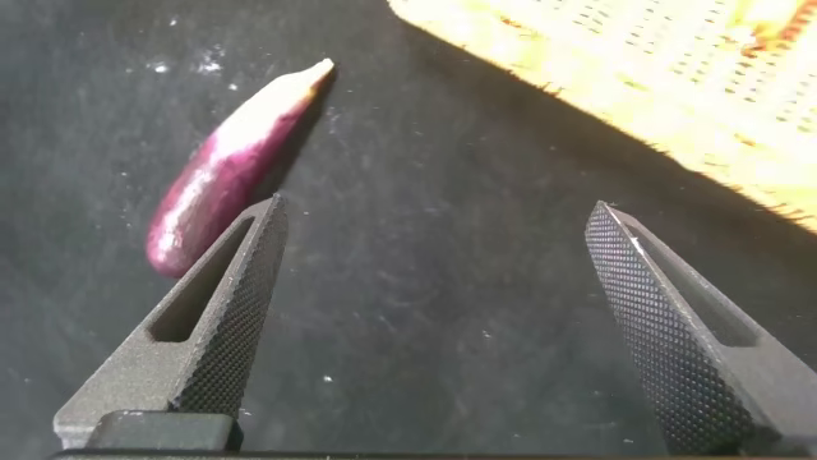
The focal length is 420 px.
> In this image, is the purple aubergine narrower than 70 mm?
yes
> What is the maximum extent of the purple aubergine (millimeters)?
157 mm
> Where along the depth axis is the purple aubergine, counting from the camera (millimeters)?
257 mm
